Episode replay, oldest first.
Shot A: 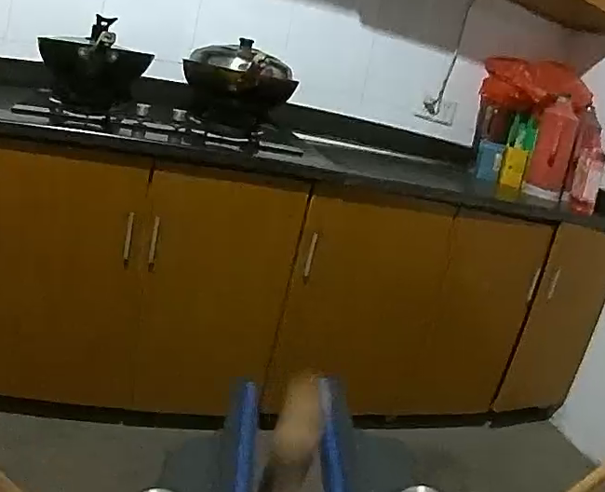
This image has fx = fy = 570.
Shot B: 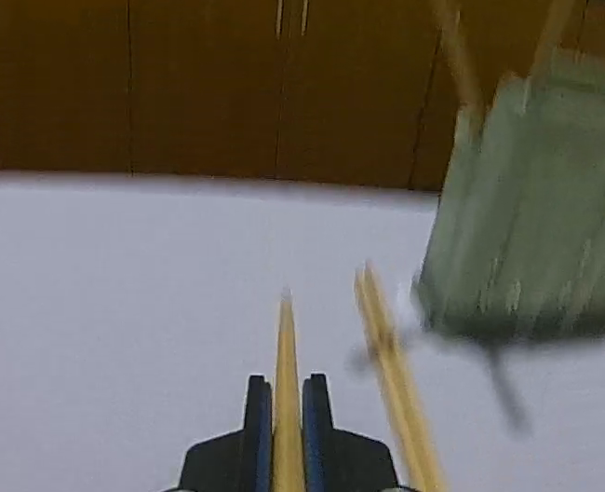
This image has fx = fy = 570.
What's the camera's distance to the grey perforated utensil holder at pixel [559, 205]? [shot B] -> Around 0.26m.
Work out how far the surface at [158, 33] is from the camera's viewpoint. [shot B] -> It's about 1.27m away.
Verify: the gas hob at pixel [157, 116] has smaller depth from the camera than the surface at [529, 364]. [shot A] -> yep
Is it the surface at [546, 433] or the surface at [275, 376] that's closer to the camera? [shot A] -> The surface at [275, 376], I think.
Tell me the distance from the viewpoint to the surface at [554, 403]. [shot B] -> Roughly 0.28m from the viewpoint.
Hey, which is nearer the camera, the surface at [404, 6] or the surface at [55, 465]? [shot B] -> The surface at [55, 465] is closer.
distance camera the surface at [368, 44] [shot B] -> It's roughly 1.36m from the lens.
